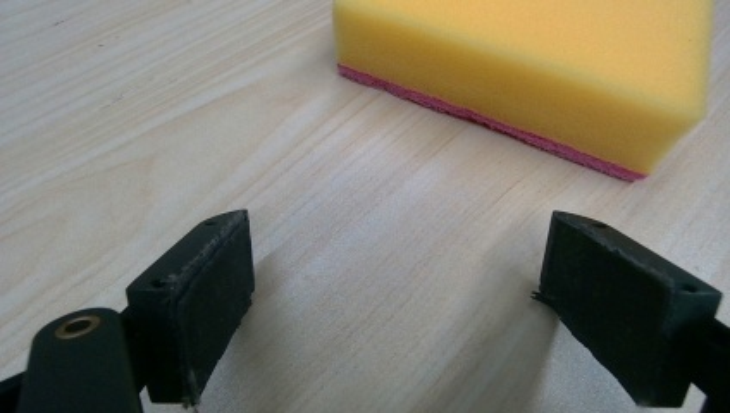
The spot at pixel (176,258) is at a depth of 0.068 m.
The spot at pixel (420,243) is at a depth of 0.111 m.
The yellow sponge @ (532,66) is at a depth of 0.106 m.
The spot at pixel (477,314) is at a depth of 0.101 m.
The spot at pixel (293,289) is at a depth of 0.104 m.
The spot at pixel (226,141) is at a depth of 0.129 m.
